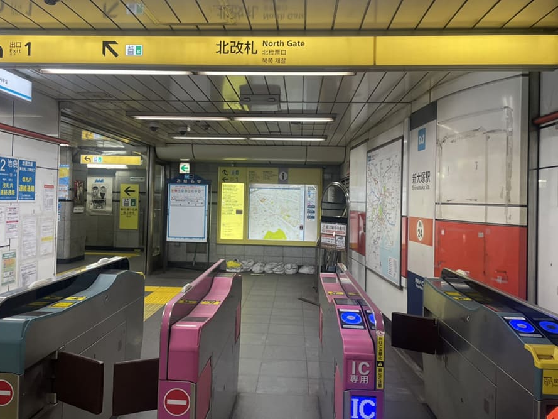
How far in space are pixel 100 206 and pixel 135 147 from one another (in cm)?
426

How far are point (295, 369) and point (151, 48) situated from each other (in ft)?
10.4

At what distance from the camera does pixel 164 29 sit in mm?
2413

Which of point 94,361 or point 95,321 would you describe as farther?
point 95,321

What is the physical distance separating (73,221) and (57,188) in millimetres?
5144

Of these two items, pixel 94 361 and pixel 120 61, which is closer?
pixel 94 361

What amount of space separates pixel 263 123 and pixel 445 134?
2.87m

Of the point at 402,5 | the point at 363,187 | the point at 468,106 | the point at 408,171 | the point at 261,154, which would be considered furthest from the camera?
the point at 261,154

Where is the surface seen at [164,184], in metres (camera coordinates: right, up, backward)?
(-2.86, 0.63, -8.18)

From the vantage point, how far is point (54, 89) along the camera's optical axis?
3799mm

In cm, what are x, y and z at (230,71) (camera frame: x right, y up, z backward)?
(-34, 96, -230)

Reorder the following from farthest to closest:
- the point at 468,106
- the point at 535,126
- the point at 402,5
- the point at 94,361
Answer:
1. the point at 468,106
2. the point at 535,126
3. the point at 402,5
4. the point at 94,361

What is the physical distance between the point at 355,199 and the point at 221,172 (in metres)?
3.66

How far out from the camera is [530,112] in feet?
8.37

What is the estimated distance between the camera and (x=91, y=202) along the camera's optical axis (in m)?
10.9

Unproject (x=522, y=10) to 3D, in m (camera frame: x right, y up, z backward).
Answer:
(1.50, 1.22, -2.09)

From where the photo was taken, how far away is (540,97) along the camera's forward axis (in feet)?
8.30

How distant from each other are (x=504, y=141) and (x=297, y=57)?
5.85ft

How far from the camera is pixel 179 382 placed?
1547 mm

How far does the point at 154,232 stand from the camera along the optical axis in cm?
791

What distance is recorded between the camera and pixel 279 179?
843 cm

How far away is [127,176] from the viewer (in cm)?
1074

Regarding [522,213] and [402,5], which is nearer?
[402,5]
